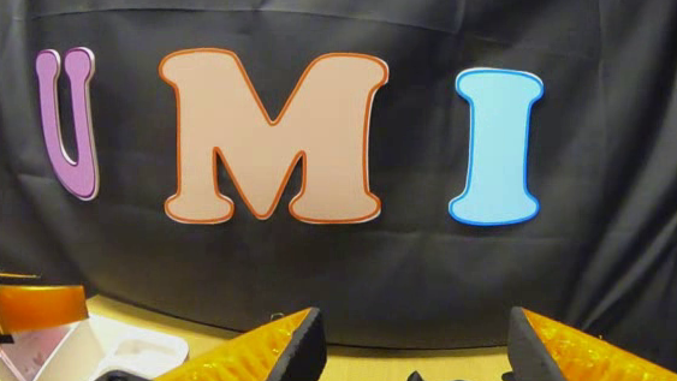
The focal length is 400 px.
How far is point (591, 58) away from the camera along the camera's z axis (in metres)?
0.57

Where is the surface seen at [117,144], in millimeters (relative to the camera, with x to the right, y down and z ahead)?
(-428, -81, 647)

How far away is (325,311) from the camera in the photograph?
0.72 meters

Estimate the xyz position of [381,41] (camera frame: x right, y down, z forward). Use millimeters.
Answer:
(64, -281, 599)

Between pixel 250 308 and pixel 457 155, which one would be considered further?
pixel 250 308

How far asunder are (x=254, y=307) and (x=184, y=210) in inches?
9.98

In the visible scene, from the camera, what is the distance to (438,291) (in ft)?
2.21

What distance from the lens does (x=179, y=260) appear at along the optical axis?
73.2 cm

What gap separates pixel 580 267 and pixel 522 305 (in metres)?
0.14

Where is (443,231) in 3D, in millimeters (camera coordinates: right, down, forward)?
(177, 82, 647)

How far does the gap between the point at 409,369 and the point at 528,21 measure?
79.7 centimetres

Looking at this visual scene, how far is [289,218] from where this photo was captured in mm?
673

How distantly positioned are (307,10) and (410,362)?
78.6cm

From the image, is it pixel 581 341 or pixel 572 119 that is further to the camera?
pixel 572 119

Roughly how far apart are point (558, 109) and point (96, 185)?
881mm

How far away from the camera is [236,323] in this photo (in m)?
0.77

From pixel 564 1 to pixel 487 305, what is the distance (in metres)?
0.69

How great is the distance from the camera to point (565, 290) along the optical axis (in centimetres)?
63.7

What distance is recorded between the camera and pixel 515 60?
581mm

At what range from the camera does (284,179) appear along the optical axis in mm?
651
